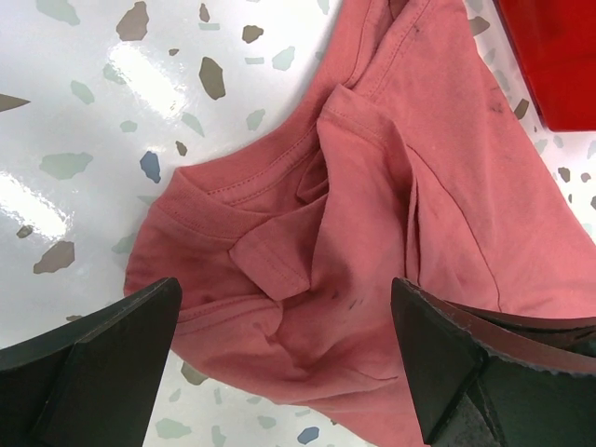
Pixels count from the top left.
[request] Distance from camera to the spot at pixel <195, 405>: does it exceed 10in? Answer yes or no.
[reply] no
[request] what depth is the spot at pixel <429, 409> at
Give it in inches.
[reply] 4.2in
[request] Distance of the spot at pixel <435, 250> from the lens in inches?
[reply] 8.6in
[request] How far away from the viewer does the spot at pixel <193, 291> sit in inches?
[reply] 7.6in
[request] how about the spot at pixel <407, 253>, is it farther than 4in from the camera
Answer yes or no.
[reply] yes
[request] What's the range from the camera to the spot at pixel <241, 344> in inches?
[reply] 7.3in
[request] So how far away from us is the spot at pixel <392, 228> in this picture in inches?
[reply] 8.0in
